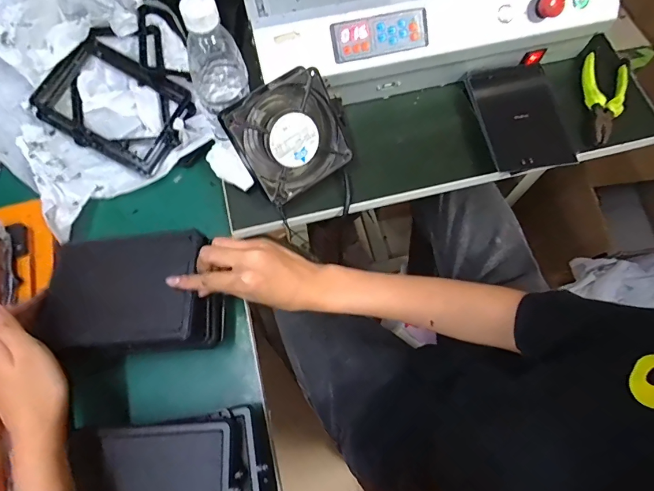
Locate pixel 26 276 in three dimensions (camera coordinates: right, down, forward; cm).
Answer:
(-34.0, 3.6, 45.2)

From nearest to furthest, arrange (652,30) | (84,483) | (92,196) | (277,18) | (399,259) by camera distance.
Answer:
(84,483) < (277,18) < (92,196) < (399,259) < (652,30)

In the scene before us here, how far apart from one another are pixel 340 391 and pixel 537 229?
0.54m

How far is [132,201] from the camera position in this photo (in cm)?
51.4

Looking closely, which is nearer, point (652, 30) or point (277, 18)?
point (277, 18)

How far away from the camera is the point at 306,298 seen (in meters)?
0.40

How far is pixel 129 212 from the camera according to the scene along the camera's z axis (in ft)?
1.67

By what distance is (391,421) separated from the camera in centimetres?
45.9

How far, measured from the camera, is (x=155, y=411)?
436 mm

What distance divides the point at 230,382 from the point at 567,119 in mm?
541

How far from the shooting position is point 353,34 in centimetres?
46.4

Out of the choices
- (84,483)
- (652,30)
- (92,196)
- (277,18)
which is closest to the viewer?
(84,483)

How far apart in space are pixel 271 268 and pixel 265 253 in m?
0.02

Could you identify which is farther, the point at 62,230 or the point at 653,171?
the point at 653,171

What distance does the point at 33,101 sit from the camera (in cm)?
50.7

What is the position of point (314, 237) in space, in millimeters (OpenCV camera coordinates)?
(-37, -23, 1205)

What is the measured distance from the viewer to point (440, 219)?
0.65m

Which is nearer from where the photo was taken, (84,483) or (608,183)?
(84,483)

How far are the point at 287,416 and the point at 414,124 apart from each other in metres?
0.67

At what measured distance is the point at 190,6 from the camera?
35.8 cm

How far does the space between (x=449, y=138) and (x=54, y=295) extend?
20.29 inches

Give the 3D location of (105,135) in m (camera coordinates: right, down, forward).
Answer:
(-0.294, -0.146, 0.529)

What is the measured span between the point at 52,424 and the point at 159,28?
19.66 inches
